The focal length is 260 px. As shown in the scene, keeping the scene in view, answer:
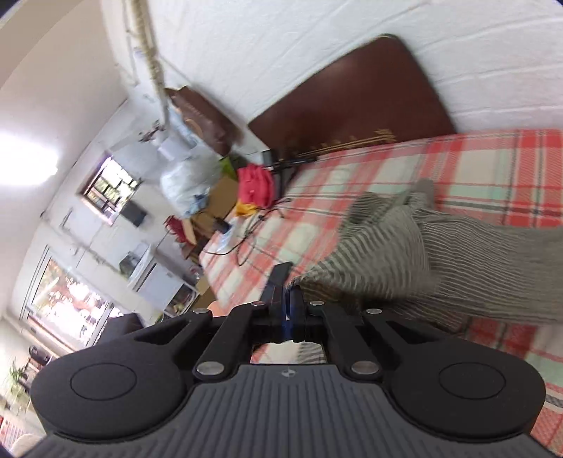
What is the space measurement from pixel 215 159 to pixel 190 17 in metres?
0.966

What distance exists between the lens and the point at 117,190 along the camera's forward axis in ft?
7.422

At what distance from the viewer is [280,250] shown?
28.12 inches

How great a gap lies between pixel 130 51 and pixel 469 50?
1.585 m

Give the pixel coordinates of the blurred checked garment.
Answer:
(422, 254)

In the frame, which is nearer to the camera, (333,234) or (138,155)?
(333,234)

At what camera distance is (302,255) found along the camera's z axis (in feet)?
2.029

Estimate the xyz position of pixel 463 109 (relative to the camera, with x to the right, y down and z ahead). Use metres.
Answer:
(0.353, -0.240, 0.404)

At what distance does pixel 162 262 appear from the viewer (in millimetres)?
2340

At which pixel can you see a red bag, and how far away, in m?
(254, 186), 0.999 m

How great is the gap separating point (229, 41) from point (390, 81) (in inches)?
20.19

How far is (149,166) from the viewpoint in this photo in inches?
85.27

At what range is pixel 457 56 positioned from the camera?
1.033 feet

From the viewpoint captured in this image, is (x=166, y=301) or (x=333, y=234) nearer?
(x=333, y=234)

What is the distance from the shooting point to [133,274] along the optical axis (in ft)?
7.471

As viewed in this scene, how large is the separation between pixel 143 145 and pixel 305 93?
6.660 feet

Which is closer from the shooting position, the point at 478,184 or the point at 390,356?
the point at 390,356

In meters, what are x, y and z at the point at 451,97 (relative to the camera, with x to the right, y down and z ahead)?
(0.324, -0.262, 0.401)

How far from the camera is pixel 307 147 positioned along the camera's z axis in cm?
94.7
